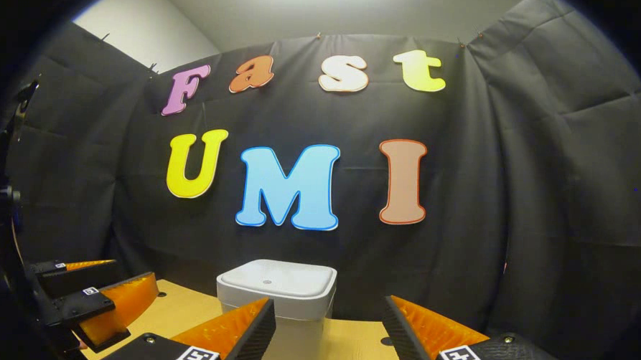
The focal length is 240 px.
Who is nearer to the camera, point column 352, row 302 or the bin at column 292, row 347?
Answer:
The bin at column 292, row 347 is in front.
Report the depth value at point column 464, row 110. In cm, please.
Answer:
Maybe 66.3 cm.
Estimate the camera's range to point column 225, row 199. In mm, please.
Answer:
It's roughly 753 mm from the lens.
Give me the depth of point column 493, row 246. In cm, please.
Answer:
Close to 52.6 cm.
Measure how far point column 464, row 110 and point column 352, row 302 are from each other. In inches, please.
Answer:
Looks like 33.8 in.
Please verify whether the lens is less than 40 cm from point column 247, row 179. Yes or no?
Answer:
No.
